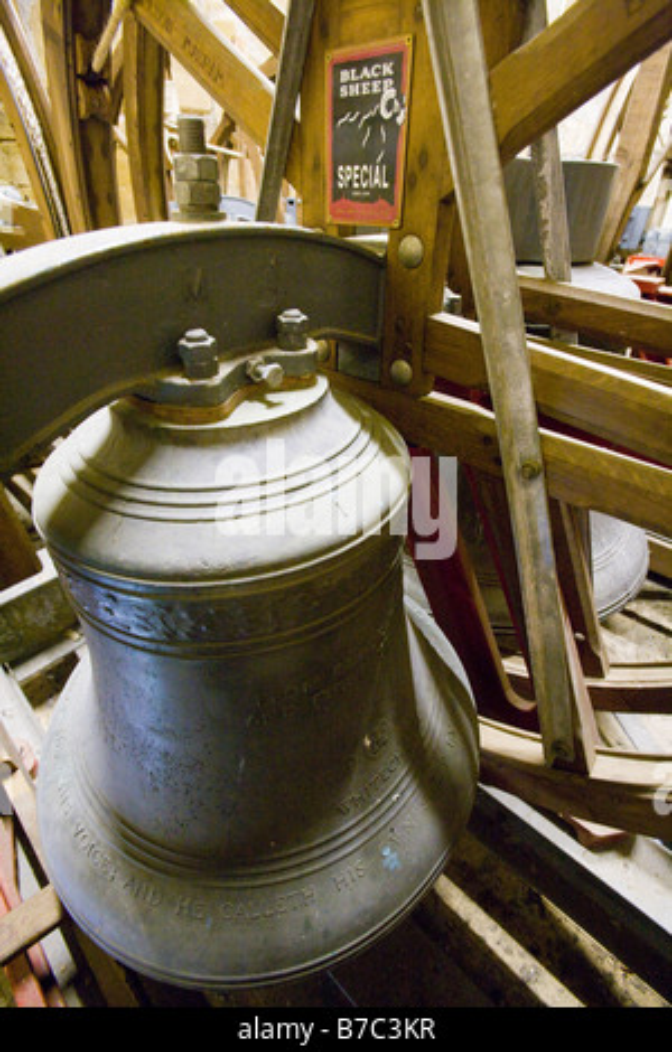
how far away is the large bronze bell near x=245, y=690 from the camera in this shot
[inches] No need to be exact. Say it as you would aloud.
thirty-seven inches

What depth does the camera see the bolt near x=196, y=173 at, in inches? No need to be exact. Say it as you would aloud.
thirty-eight inches

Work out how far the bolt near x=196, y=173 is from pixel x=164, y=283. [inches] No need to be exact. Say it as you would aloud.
eight inches

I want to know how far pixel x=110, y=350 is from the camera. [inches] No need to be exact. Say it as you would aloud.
thirty-three inches

